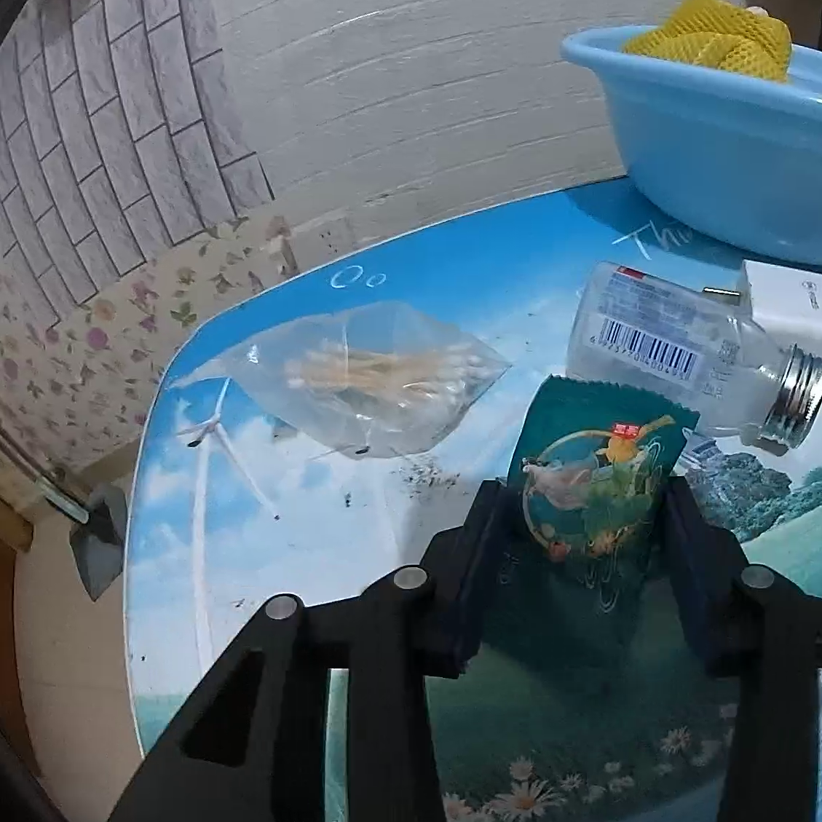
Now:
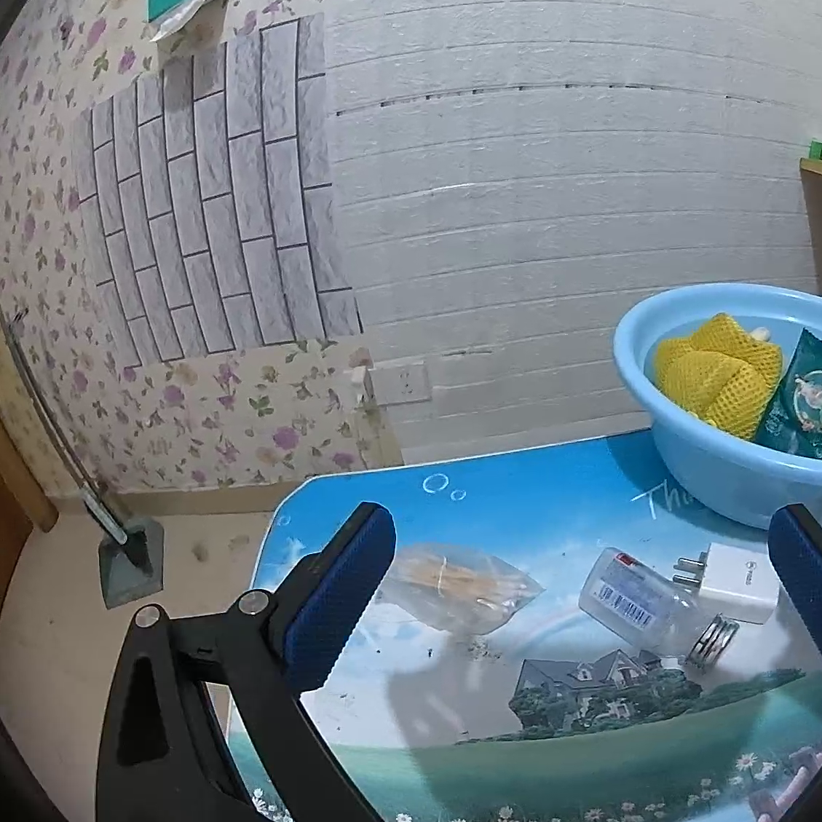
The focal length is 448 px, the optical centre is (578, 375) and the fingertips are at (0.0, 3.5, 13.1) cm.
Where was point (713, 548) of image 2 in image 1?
[750, 266]
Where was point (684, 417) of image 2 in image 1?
[688, 71]
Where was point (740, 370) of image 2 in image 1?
[740, 43]
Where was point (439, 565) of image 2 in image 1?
[341, 356]
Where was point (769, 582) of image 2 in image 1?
out of view
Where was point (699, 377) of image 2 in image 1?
[687, 55]
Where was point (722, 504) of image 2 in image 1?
[739, 229]
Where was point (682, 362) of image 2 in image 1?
[660, 49]
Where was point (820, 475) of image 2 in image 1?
out of view
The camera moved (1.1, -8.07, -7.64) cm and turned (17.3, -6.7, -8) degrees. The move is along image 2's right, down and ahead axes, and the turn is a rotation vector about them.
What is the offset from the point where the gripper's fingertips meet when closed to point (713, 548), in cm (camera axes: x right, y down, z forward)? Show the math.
Match in image 1: (750, 266)
Lens distortion: too large to triangulate
Depth ≈ 23.1 cm
Right of the camera ≈ 7.6 cm
Down from the camera ≈ 9.8 cm
From the fingertips = (right, down, depth) − fingertips = (7.6, 9.8, 23.1) − (0.0, 3.5, 13.1) = (7.6, 6.3, 10.0) cm
Would closing now pinch that exact spot? no
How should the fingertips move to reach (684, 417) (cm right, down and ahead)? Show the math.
Match in image 1: (688, 71)
Lens distortion: too large to triangulate
Depth ≈ 22.1 cm
Right of the camera = (x − centre x) × depth ÷ focal length = (684 − 578) × 22.1 ÷ 448 = 5.2 cm
Down from the camera = (y − centre y) × depth ÷ focal length = (417 − 375) × 22.1 ÷ 448 = 2.1 cm
From the fingertips = (right, down, depth) − fingertips = (5.2, 2.1, 22.1) − (0.0, 3.5, 13.1) = (5.2, -1.4, 9.0) cm
Would closing now pinch that exact spot? no
